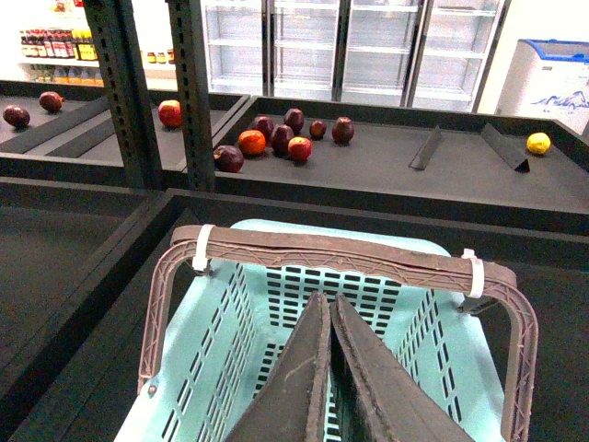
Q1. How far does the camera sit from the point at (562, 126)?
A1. approx. 1294 millimetres

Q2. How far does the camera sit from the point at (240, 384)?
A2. approx. 485 millimetres

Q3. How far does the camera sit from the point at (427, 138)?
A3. approx. 1353 millimetres

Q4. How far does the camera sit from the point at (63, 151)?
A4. approx. 1111 millimetres

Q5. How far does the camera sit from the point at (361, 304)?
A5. approx. 526 millimetres

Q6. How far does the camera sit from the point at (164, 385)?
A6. approx. 62 millimetres

